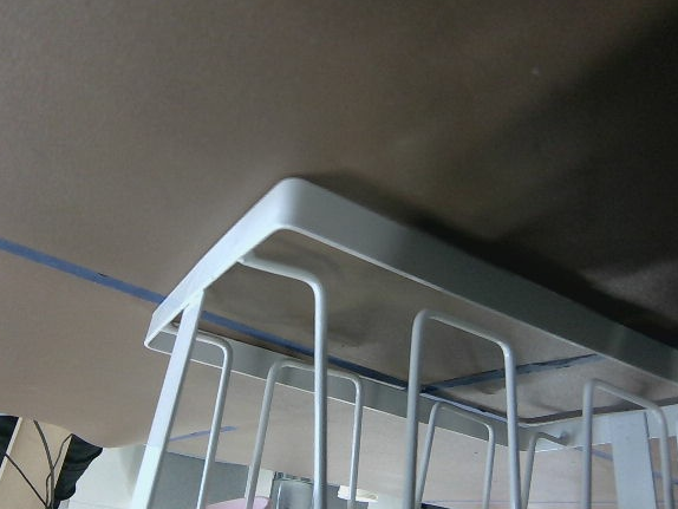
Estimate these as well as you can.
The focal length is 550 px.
Estimate the distance from the camera to the spot at (418, 145).
Answer: 4.8 inches
How distant is the spot at (134, 56) from the spot at (535, 293)?
Answer: 5.1 inches
Distance, the spot at (418, 145) to the spot at (279, 11)?
Answer: 1.7 inches
